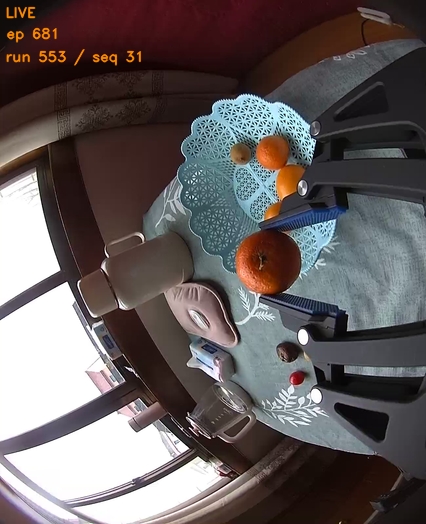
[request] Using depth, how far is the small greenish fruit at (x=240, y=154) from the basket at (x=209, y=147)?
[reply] 4.9cm
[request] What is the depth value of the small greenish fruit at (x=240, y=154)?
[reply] 21.5cm
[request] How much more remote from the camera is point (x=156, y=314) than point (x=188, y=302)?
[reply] 22.1cm
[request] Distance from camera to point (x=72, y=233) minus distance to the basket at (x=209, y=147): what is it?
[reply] 29.4cm
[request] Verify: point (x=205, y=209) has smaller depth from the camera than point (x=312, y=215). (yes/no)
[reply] No
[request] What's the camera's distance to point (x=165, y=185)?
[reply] 74.1cm
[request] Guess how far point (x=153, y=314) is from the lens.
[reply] 64.5cm
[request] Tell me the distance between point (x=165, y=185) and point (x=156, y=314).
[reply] 49.0cm
